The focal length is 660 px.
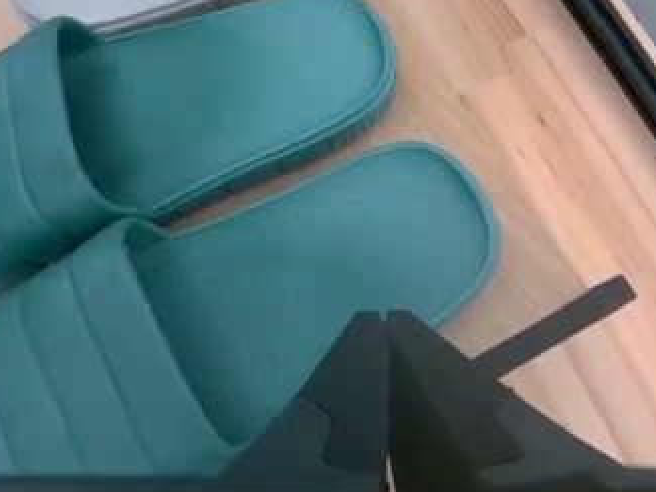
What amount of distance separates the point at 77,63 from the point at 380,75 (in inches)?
5.47

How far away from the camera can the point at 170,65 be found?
30.1 centimetres

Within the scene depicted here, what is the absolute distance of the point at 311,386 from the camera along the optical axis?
0.252ft

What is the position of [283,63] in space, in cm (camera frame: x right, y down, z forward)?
(-2.1, -8.5, 29.8)

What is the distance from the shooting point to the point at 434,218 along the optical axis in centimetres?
27.0

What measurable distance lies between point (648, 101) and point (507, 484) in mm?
465

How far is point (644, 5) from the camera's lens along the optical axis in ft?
4.796

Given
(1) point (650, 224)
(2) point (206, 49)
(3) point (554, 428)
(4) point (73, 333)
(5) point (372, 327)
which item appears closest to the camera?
(3) point (554, 428)

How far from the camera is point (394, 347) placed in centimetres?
8.9

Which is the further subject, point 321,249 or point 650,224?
point 650,224

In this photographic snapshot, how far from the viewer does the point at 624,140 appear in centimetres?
46.0

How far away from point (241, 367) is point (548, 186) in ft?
0.938

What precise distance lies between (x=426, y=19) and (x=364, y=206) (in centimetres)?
28.0

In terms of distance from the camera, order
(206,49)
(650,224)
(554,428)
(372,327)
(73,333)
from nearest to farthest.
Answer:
1. (554,428)
2. (372,327)
3. (73,333)
4. (206,49)
5. (650,224)

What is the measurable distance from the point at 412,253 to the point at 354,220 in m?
0.028

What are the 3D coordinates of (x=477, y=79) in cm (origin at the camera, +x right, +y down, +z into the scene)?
(11.1, -12.5, 48.0)

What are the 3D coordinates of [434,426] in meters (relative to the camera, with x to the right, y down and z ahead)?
(0.012, 0.020, 0.072)

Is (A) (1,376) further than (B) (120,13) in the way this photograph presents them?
No

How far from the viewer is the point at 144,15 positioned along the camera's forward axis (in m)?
0.309

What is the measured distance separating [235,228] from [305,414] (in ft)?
0.695

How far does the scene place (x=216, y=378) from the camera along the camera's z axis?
259 millimetres

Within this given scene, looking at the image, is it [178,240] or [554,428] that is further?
[178,240]

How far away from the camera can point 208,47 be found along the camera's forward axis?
303 millimetres
